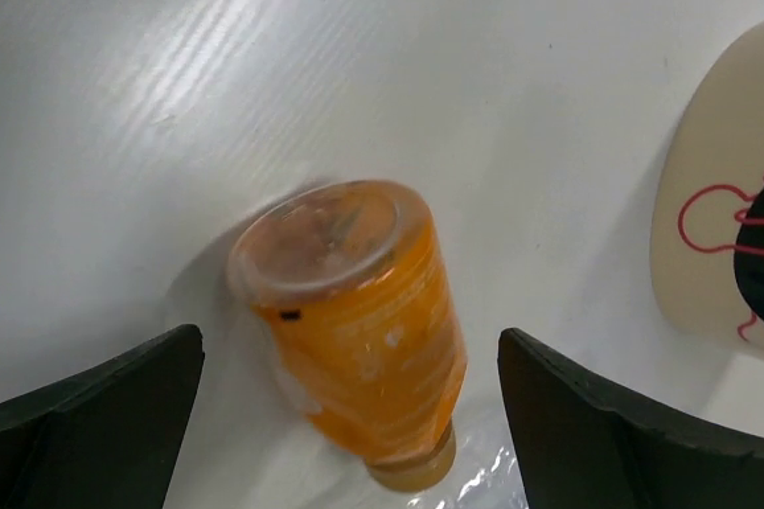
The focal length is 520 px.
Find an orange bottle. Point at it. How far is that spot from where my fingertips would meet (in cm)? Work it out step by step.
Where the fingertips would meet: at (347, 338), depth: about 14.9 cm
Orange bottle: at (339, 267), depth: about 14.3 cm
Forward = object depth - fingertip depth = 14.3 - 14.9 = -0.6 cm
Right of the fingertips: about -0.2 cm
Down from the fingertips: about -2.0 cm
Distance = sqrt(forward^2 + right^2 + down^2) = sqrt((-0.6)^2 + (-0.2)^2 + (-2.0)^2) = 2.1 cm
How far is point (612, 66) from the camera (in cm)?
25.1
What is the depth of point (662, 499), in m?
0.065
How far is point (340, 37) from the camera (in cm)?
17.8
